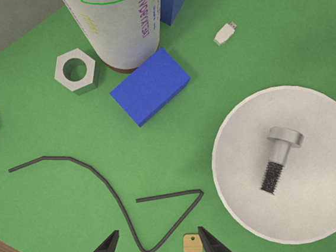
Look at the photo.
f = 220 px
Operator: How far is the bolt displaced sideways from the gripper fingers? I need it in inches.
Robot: 4.6 in right.
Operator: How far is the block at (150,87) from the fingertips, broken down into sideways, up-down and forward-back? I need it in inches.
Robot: 0.2 in left; 4.1 in up; 2.9 in forward.
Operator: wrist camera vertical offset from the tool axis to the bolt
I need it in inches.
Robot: 1.6 in up.
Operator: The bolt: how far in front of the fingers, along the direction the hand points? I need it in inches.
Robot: Roughly 2.9 in.
